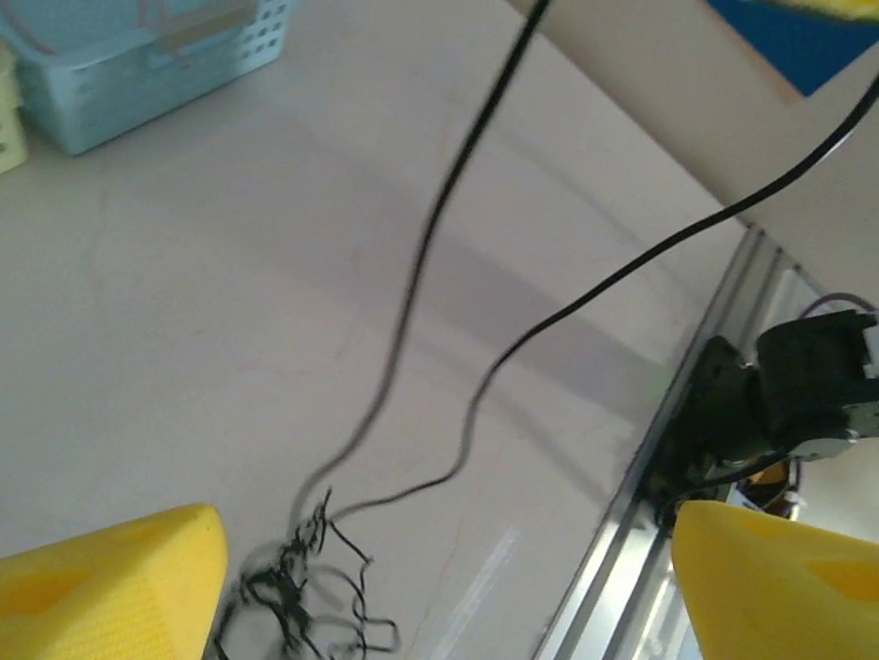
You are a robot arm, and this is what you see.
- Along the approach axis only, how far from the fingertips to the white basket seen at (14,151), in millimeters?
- Roughly 259 mm
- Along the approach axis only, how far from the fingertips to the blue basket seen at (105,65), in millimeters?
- Roughly 265 mm
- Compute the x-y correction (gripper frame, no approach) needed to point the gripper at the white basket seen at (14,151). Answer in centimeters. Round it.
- 26 cm left / 3 cm up
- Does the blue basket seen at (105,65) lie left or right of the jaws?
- Left
